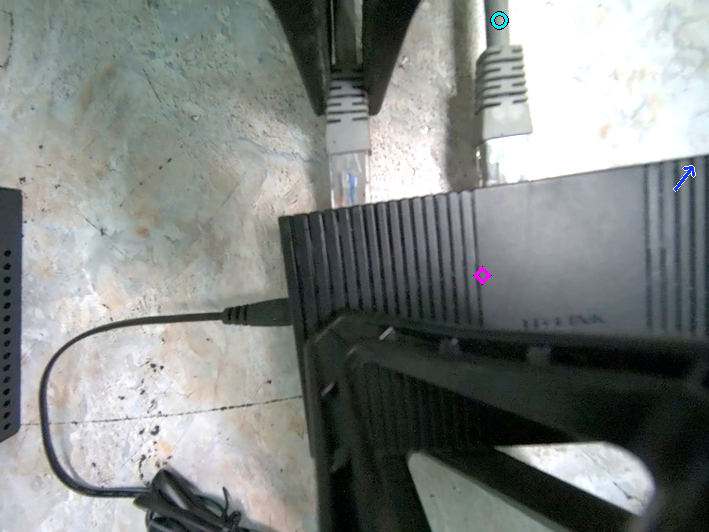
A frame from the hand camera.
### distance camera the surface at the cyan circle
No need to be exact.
About 3 inches

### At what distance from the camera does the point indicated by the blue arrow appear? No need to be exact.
About 3 inches

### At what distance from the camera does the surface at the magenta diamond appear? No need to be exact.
About 3 inches

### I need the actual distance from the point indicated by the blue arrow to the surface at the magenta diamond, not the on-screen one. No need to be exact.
About 2 inches

